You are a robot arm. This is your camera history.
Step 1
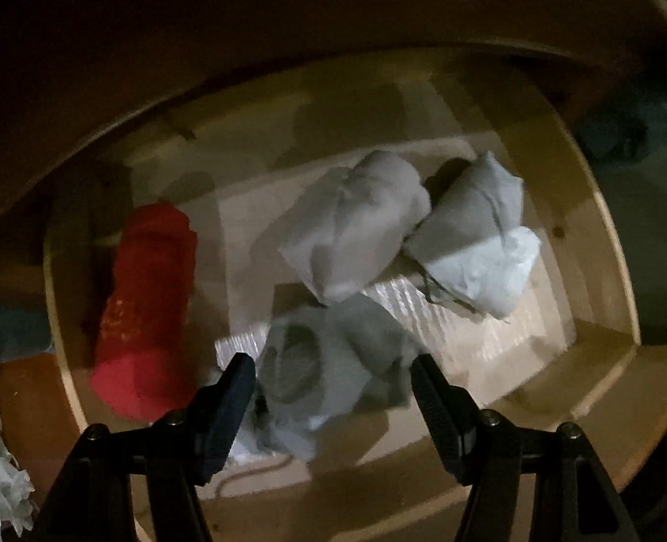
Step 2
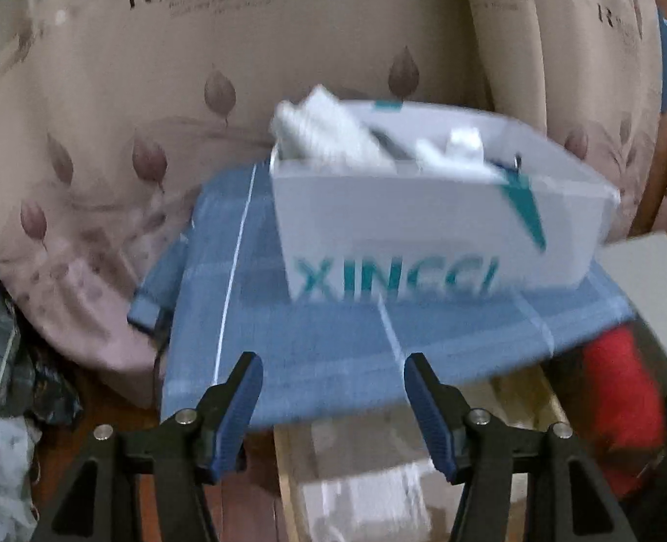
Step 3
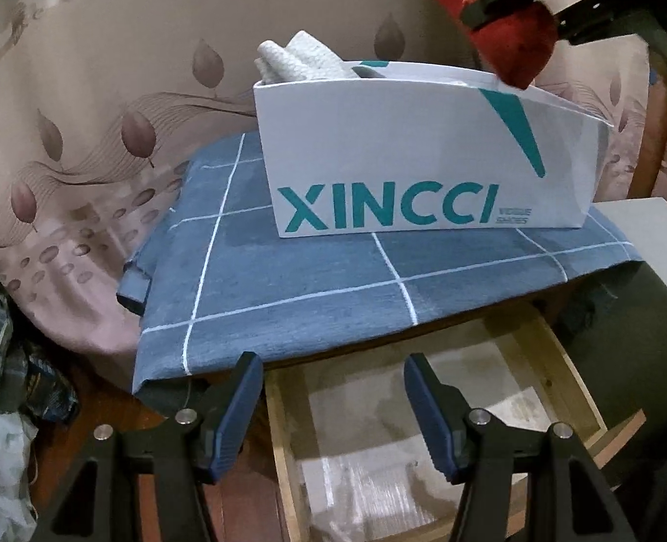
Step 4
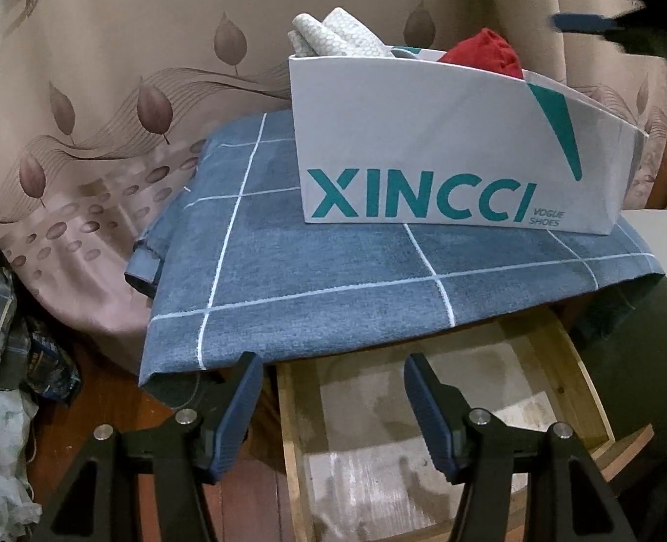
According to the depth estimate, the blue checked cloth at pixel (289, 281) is 167 mm from the camera.
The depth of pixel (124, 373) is 606 mm.
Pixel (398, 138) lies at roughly 161 mm from the camera.
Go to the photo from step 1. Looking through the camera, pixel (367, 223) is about 157 mm away.
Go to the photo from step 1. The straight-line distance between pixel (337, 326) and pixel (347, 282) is 23 mm.
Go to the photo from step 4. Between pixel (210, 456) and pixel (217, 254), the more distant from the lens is pixel (217, 254).
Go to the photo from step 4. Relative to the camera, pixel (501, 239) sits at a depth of 189 mm.
